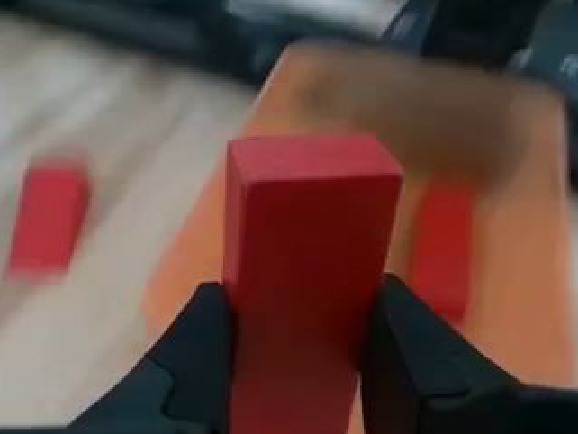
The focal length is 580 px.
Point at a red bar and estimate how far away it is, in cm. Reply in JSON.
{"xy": [442, 244], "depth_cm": 25.0}
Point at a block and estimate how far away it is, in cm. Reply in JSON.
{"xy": [314, 184], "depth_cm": 8.4}
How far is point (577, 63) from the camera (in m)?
0.30
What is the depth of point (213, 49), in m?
0.40
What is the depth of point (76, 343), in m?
0.25
